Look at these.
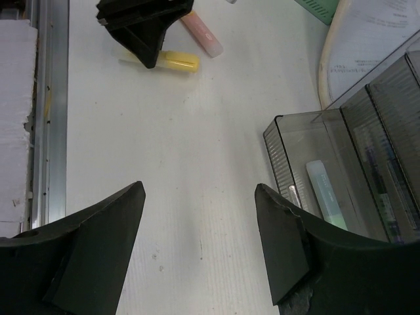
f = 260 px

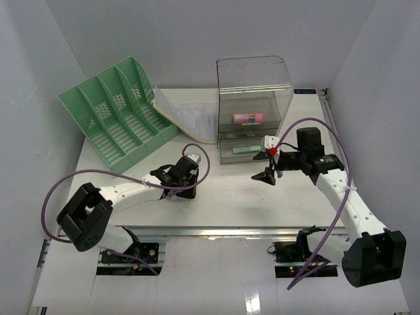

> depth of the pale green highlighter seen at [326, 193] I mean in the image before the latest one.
349mm
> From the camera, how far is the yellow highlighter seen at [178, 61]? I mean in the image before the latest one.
354mm
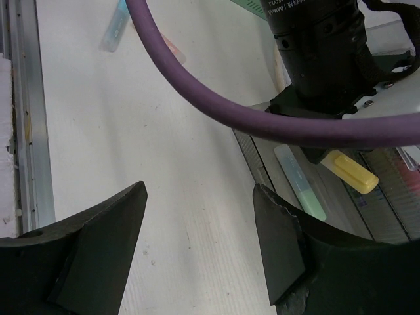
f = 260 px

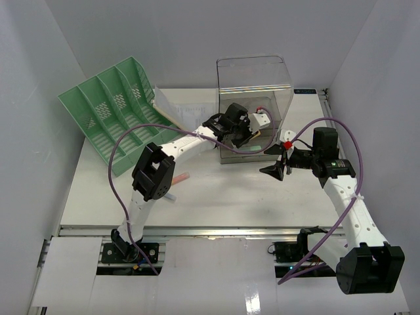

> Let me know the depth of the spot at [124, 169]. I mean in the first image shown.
325mm
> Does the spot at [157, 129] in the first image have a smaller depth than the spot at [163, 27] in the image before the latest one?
yes
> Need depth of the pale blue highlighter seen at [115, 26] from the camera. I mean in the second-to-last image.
431mm
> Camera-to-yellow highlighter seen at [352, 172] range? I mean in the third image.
262mm
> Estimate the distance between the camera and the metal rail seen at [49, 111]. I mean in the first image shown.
341mm
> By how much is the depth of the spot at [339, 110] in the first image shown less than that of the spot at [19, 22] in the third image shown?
116mm
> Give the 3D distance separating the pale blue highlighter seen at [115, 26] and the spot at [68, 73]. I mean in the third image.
115mm
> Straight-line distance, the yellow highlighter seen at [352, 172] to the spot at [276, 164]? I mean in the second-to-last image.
127mm
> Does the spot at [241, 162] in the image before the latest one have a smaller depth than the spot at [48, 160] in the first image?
no
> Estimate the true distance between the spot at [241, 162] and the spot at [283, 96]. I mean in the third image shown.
159mm
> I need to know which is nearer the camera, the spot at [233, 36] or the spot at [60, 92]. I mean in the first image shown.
the spot at [60, 92]
